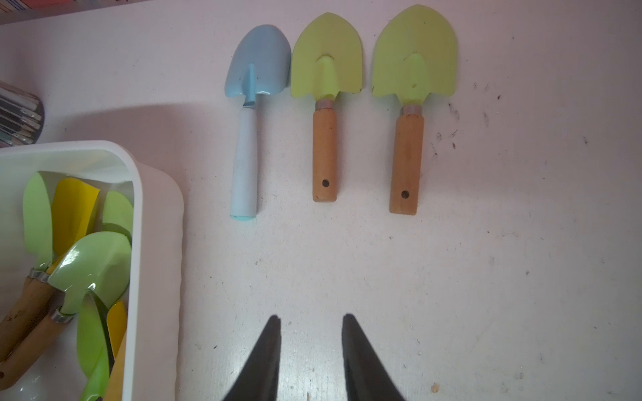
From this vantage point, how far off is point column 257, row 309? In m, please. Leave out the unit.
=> 0.224
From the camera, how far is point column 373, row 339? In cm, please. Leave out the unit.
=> 20.2
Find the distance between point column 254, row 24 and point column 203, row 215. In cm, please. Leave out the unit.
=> 21.4
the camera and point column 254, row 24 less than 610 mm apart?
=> yep
